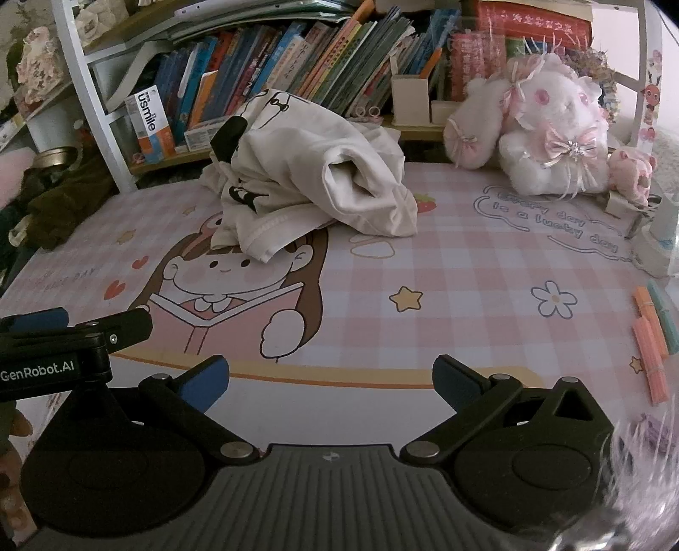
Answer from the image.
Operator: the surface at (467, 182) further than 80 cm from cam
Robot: No
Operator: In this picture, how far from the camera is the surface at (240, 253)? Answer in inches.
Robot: 12.2 in
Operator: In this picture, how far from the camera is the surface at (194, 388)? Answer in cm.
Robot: 9.4 cm
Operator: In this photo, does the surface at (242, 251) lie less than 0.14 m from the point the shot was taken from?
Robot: No
